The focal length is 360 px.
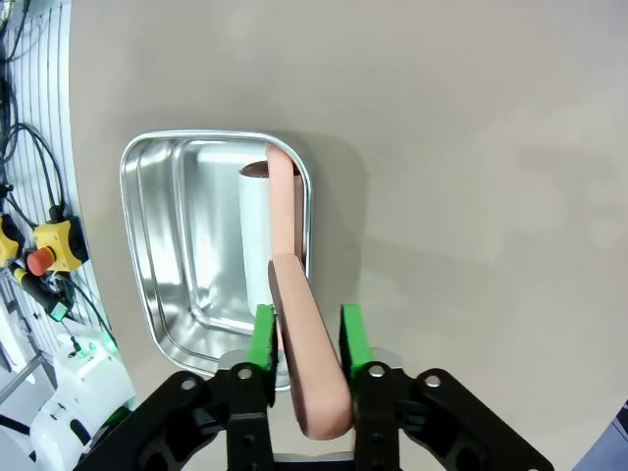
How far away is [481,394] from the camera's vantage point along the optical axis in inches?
11.12

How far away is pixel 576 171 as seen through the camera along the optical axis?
0.194 meters

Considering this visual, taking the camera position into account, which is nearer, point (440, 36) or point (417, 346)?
point (440, 36)

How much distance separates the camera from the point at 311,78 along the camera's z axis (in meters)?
0.214

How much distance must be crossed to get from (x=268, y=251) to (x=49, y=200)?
0.529 metres

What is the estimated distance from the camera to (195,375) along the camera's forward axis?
10.1 centimetres

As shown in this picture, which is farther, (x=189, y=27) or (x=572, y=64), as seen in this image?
(x=189, y=27)

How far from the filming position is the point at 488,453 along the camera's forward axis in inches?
2.76

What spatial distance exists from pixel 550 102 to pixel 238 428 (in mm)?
243

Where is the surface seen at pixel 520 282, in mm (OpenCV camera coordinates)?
(154, 30, 235)

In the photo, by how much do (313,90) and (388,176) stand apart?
0.244ft

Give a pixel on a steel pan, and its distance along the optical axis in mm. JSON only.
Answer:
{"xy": [166, 245], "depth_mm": 263}

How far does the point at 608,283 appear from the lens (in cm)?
21.5

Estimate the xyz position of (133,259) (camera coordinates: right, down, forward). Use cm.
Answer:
(-12.7, 1.2, 22.8)

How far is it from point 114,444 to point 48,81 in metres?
0.589

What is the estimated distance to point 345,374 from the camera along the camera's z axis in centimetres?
11.6

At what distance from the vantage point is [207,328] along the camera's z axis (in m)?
0.301

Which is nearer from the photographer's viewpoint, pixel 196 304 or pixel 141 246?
pixel 141 246
